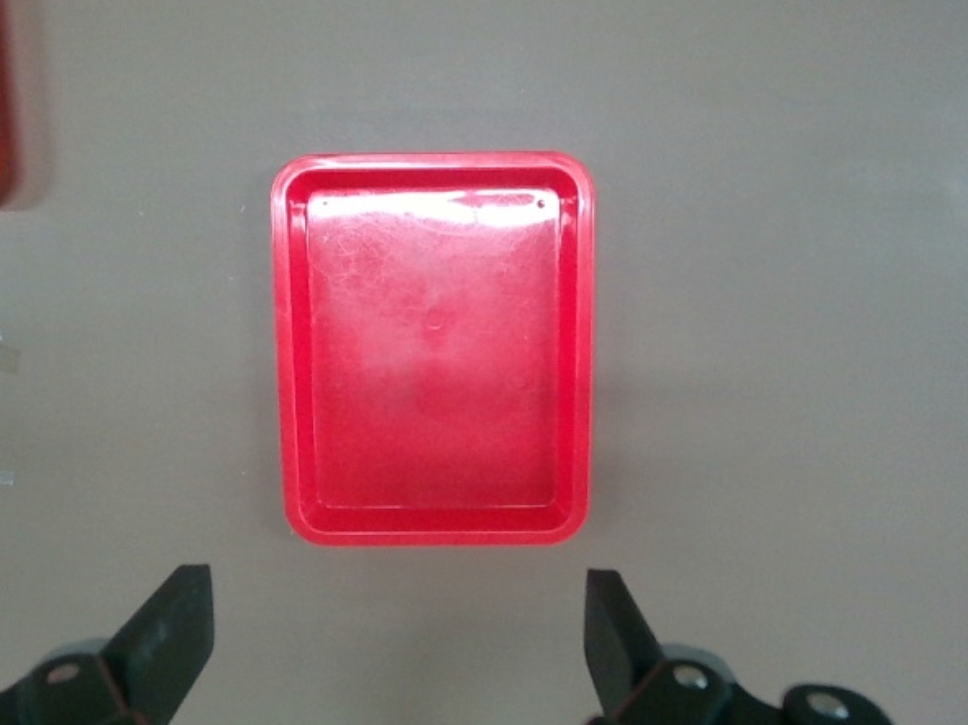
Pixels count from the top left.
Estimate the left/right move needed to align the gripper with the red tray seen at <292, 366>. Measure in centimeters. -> left 11.5
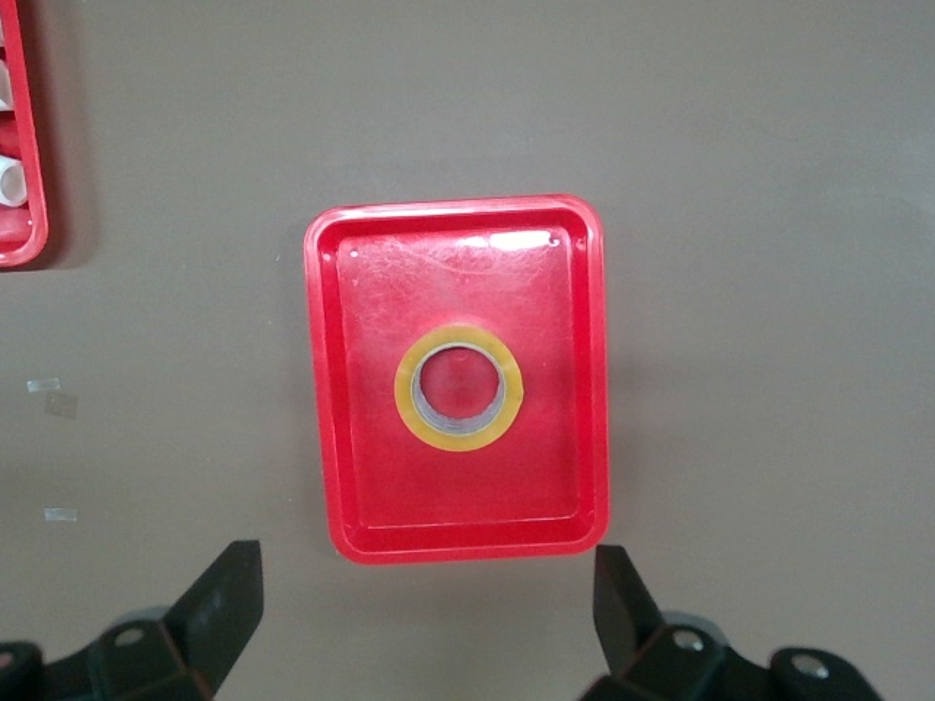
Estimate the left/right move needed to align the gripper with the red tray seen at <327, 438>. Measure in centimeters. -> left 11.7
